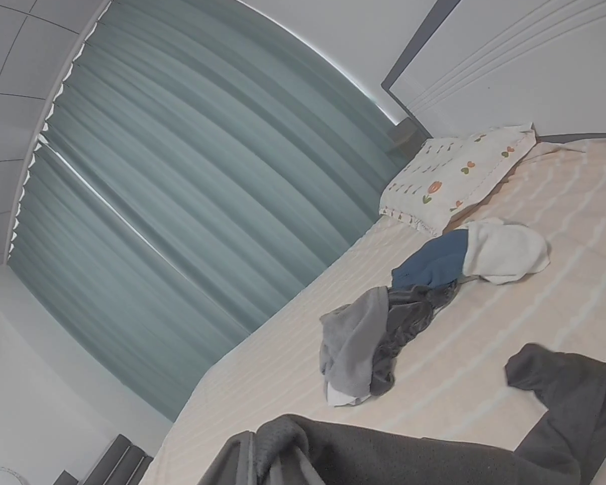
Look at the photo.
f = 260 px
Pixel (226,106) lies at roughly 1.546 metres from the camera.
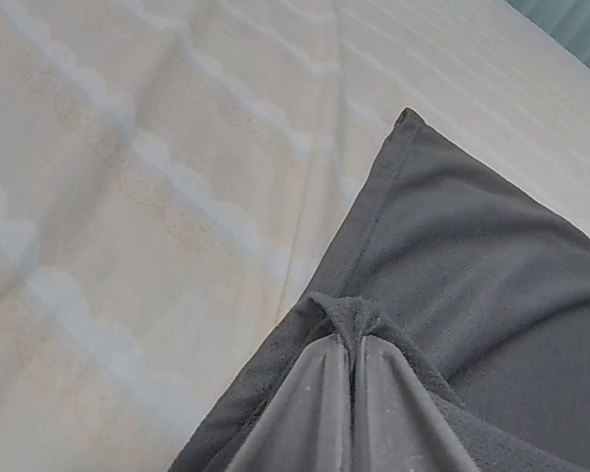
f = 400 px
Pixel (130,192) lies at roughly 0.172 metres from the camera.
